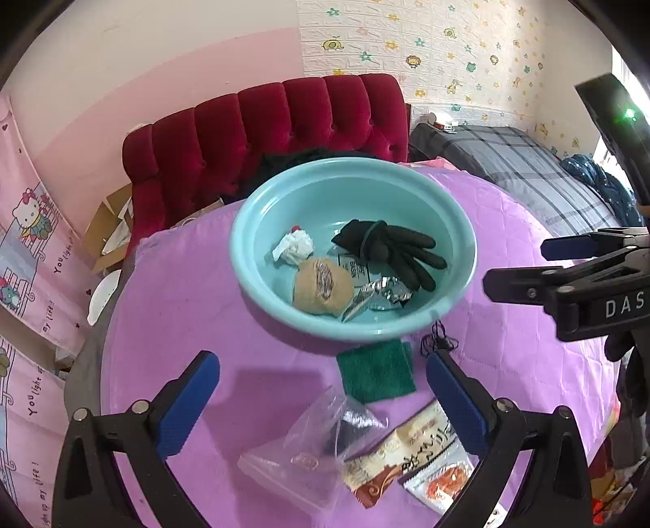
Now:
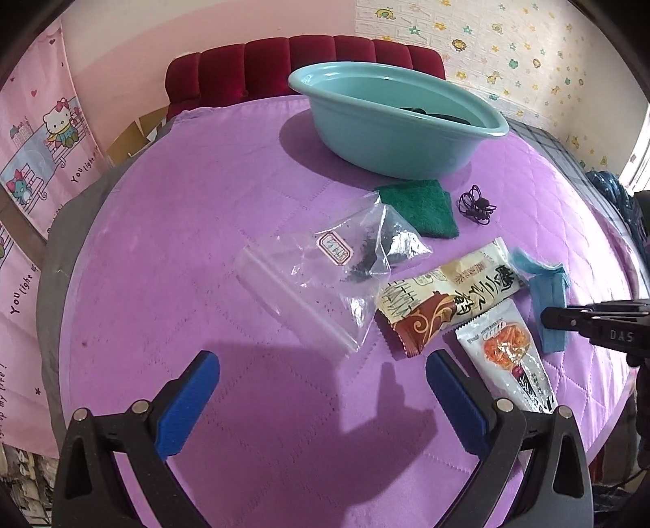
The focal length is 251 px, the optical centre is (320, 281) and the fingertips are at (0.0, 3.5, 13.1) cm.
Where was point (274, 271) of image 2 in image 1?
[265, 472]
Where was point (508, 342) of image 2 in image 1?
[445, 486]
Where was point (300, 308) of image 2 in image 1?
[285, 491]
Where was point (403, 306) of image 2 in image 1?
[361, 478]
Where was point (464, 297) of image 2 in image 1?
[411, 461]
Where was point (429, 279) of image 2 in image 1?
[382, 455]
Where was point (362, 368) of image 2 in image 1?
[334, 515]
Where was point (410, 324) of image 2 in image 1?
[367, 489]
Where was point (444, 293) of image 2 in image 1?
[393, 465]
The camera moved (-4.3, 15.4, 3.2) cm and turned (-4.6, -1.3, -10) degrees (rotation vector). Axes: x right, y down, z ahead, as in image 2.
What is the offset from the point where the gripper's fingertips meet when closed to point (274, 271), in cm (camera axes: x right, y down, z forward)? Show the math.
Same point in image 1: (265, 472)
Lens distortion: too large to triangulate
Depth by eye: about 15.6 cm
Right of the camera = (x - centre x) * depth / focal length = (274 - 320) * 15.6 / 251 = -2.9 cm
Down from the camera = (y - centre y) * depth / focal length = (271 - 281) * 15.6 / 251 = -0.6 cm
Offset = (right, down, depth) - fingertips = (-2.9, -0.6, 15.6) - (0.0, 3.5, 13.1) = (-2.9, -4.1, 2.5) cm
Between the fingers? no
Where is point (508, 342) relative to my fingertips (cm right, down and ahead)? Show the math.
Same point in image 1: (445, 486)
Lens distortion: too large to triangulate
Depth by eye: about 14.3 cm
Right of the camera: about 14.0 cm
Down from the camera: about 4.6 cm
Offset = (right, down, depth) - fingertips = (14.0, 4.6, 14.3) - (0.0, 3.5, 13.1) = (14.0, 1.1, 1.2) cm
Between the fingers? no
